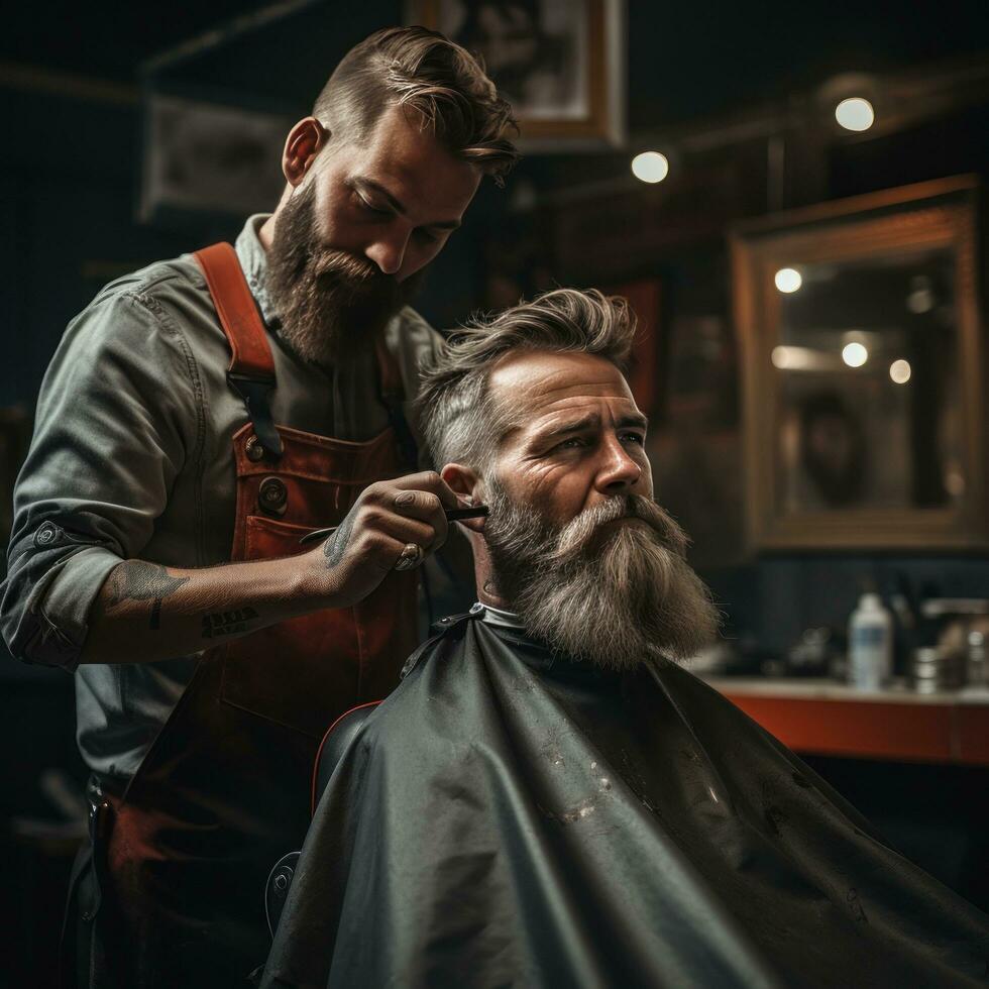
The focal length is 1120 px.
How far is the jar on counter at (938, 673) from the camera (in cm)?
360.4
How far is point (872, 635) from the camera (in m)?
3.746
